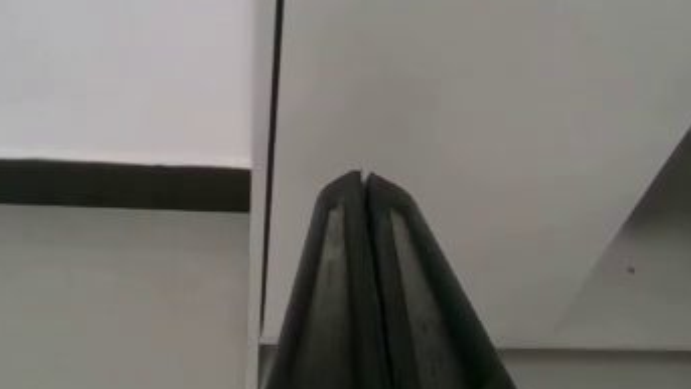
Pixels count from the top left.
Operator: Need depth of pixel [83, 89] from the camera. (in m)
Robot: Around 0.605 m
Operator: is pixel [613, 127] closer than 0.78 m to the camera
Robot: Yes
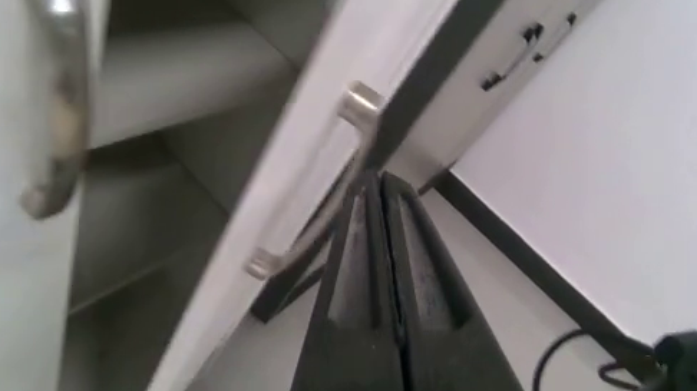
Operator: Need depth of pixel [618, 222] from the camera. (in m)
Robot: Around 1.090 m
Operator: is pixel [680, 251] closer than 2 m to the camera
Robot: Yes
